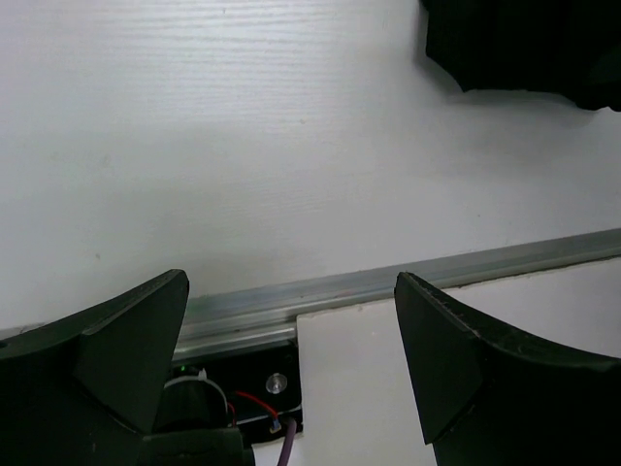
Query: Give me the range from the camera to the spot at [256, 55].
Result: Roughly 27.4 centimetres from the viewpoint.
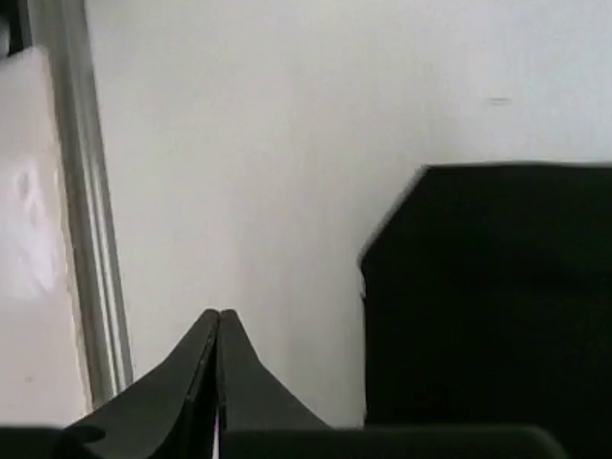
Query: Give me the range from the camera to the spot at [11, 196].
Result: Roughly 34.9 centimetres from the viewpoint.
